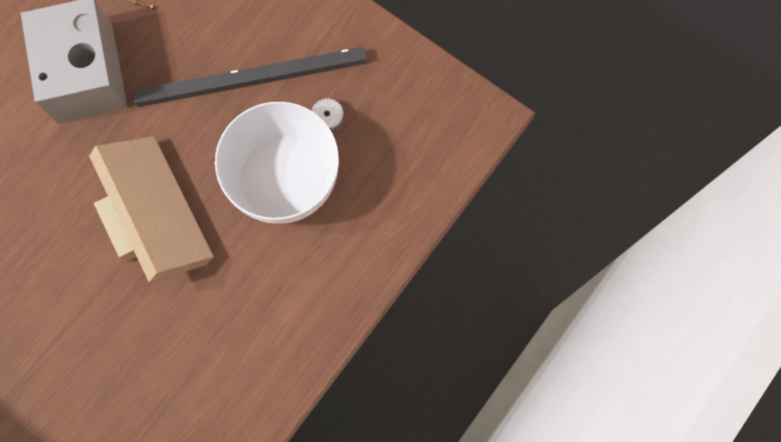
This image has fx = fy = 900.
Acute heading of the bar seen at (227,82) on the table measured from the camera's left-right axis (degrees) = 12
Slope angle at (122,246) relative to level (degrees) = 0
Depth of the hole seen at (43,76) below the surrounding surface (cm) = 1.4
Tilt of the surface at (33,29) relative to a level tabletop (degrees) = 0
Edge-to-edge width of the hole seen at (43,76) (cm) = 1.0
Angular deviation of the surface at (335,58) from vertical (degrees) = 90
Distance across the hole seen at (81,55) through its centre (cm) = 3.2
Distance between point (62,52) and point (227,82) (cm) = 19.1
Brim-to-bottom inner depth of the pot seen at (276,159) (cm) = 6.8
